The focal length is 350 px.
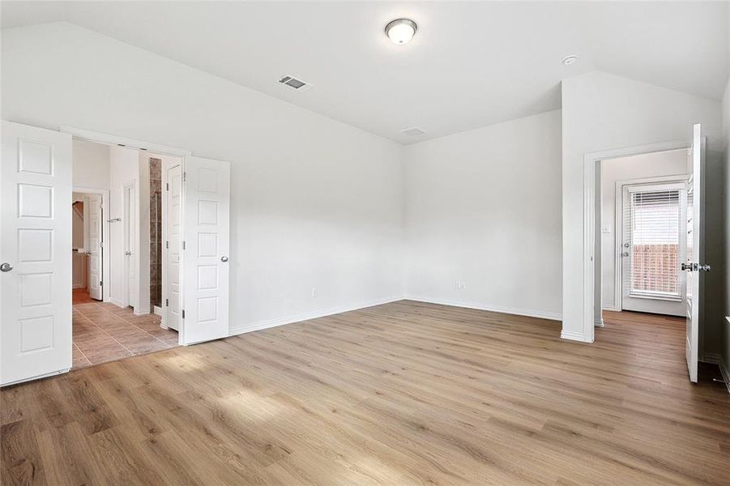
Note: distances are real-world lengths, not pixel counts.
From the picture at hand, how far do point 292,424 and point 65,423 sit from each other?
4.84ft

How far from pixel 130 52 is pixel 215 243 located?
2.14 m

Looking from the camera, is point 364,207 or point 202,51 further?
point 364,207

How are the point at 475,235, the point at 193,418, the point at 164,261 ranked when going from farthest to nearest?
1. the point at 475,235
2. the point at 164,261
3. the point at 193,418

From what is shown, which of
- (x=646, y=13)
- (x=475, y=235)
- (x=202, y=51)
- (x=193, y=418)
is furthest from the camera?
(x=475, y=235)

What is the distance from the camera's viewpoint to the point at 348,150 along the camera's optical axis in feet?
19.9

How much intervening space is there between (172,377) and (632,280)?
6.88 m

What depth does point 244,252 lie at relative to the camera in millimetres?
4559

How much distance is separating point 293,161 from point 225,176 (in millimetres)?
1196

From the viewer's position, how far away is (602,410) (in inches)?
95.3

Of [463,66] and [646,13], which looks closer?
[646,13]

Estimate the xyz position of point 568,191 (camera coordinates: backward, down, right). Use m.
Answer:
(-4.29, -0.64, 2.51)

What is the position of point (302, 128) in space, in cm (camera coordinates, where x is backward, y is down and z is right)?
(-525, -173, -94)

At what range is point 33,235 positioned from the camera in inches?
115

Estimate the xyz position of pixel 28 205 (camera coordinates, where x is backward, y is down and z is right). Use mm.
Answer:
(-2881, -312, -2788)

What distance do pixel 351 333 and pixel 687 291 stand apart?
11.5ft

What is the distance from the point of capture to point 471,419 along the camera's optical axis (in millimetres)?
2301

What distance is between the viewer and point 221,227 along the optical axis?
419 centimetres

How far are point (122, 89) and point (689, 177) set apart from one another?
564 cm

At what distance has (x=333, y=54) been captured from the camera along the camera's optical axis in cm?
372

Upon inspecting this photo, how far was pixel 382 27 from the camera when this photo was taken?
3.25 meters

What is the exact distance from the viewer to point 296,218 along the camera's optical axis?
203 inches

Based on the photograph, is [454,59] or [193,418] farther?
[454,59]
